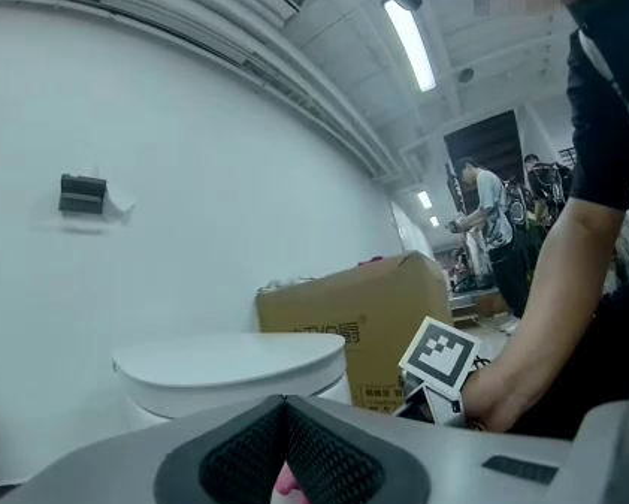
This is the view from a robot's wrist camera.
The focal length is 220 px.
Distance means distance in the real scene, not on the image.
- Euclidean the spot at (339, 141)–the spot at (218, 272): 268.1 centimetres
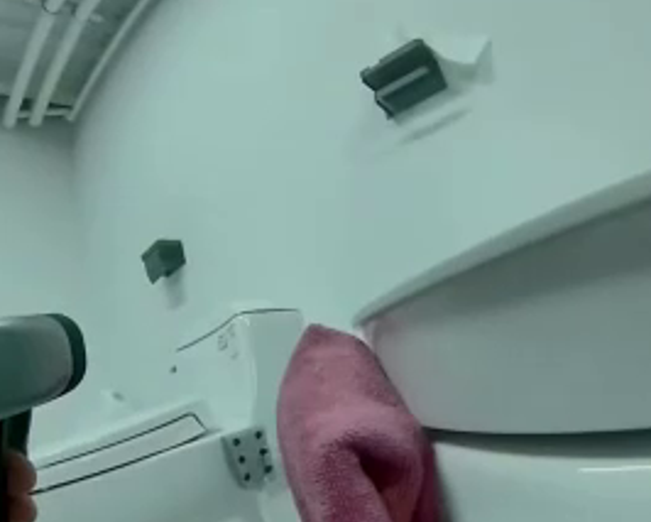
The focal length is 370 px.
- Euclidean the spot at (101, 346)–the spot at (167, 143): 132.3 centimetres
